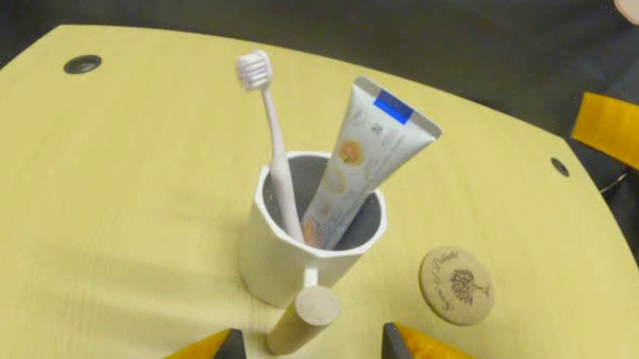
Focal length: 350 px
(1) Is it the spot at (140,215) or the small round wooden coaster at (457,285) that's farther from the camera?
Solution: The small round wooden coaster at (457,285) sits farther back.
(2) Is it the spot at (333,90) or the spot at (106,79) that's farther from the camera?
Solution: The spot at (333,90) sits farther back.
(3) Is it the light wooden desktop at (52,226) or the spot at (335,300) that's farther from the camera?
Solution: The light wooden desktop at (52,226) sits farther back.
(4) Is it the spot at (67,279) or the spot at (182,204) that's farther from the camera?
Solution: The spot at (182,204) sits farther back.
